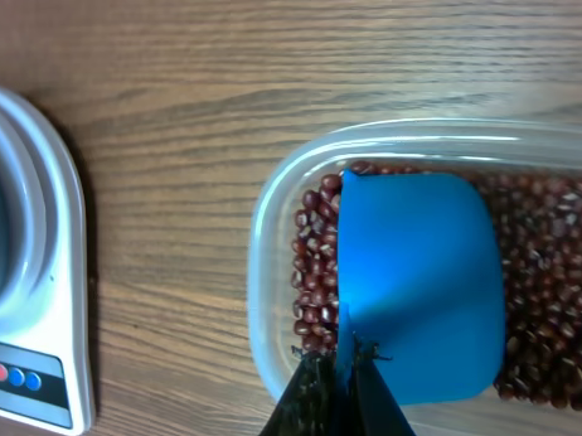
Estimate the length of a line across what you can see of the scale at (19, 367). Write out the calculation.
Actual size ~ 21.5 cm
Edges: (21, 98), (21, 421)
Size in pixels = 421 - 98 = 323 px
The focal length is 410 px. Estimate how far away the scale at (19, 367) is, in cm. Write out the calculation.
Distance from the camera = focal length * actual size / size in pixels = 410 * 21.5 / 323 = 27.3 cm
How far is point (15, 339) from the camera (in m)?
0.260
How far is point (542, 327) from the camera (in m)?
0.159
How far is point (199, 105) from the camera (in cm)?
22.9
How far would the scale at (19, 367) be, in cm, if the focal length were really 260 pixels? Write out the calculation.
Distance from the camera = focal length * actual size / size in pixels = 260 * 21.5 / 323 = 17.3 cm
